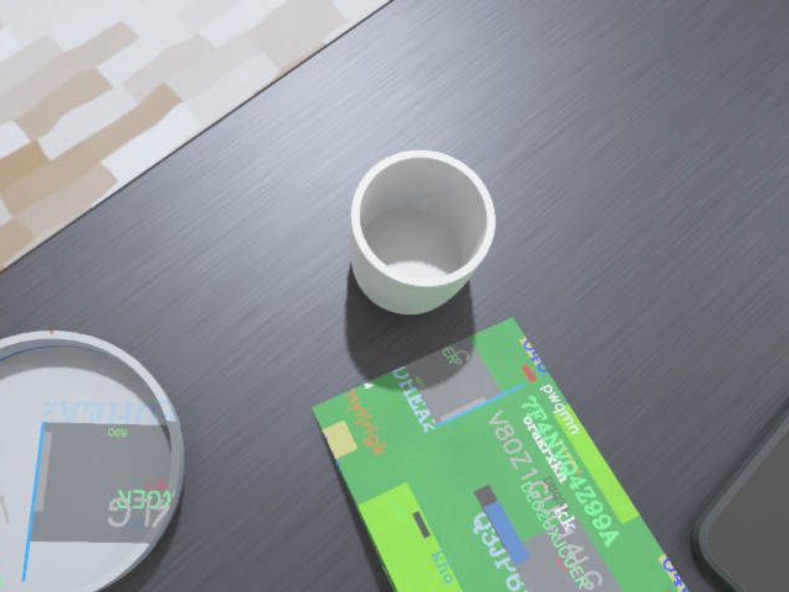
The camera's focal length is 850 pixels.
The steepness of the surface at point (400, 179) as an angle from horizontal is 89 degrees.
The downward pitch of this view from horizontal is 73 degrees.
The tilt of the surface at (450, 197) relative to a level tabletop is 88 degrees.
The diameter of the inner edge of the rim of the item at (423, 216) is 36 mm.
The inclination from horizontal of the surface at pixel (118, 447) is 0 degrees.
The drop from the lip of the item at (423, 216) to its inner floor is 34 mm.
